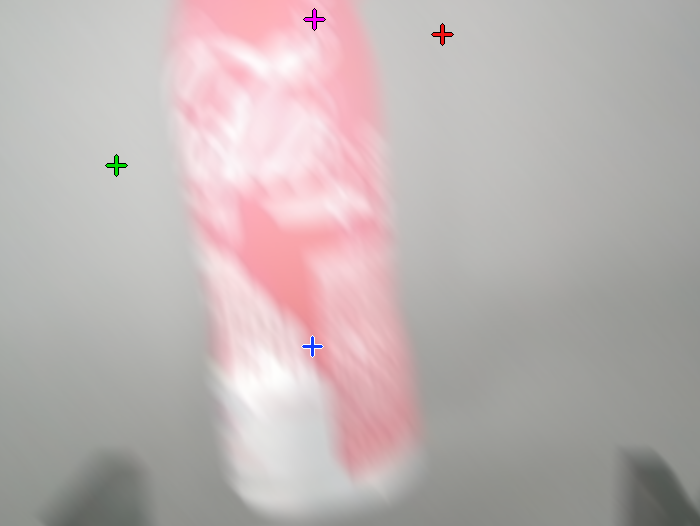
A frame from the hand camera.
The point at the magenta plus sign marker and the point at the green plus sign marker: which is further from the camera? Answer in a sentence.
My answer is the point at the green plus sign marker.

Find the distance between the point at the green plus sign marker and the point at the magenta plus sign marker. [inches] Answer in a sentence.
I'd say 3.2 in.

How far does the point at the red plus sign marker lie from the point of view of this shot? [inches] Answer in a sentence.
The camera is 8.8 in from the point at the red plus sign marker.

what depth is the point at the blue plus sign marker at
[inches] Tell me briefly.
Around 7.7 in.

